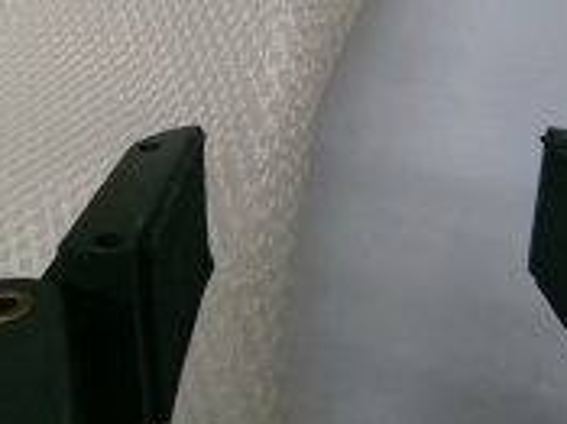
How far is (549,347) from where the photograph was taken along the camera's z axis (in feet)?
0.47

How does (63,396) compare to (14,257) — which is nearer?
(63,396)

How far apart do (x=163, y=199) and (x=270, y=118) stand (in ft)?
0.19

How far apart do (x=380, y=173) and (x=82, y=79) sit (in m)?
0.09

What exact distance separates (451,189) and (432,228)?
0.01 meters

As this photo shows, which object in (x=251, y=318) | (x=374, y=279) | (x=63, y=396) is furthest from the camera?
(x=374, y=279)

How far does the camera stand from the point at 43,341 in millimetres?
64

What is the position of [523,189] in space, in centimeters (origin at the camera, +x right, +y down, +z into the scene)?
(5.5, -0.5, 15.9)

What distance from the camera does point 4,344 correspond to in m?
0.06

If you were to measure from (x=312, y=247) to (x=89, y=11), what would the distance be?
0.10 metres

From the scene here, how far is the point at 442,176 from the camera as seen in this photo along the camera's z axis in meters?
0.16

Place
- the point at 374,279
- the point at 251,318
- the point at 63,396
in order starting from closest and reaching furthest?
1. the point at 63,396
2. the point at 251,318
3. the point at 374,279

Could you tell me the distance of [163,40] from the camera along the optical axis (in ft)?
0.59

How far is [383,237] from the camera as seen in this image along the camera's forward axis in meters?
0.16

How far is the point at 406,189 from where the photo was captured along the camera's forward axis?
16.4 cm

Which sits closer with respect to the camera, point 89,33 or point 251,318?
point 251,318

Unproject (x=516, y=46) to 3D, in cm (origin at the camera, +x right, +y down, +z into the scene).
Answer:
(6.1, -4.3, 17.8)

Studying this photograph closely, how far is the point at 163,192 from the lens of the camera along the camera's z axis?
82 mm

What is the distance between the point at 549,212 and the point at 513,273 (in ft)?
0.19

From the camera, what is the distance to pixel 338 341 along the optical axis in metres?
0.15

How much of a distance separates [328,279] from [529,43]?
0.08 m

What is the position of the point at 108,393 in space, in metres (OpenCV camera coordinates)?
(-0.018, 0.018, 0.075)

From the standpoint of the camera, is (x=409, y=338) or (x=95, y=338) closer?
(x=95, y=338)
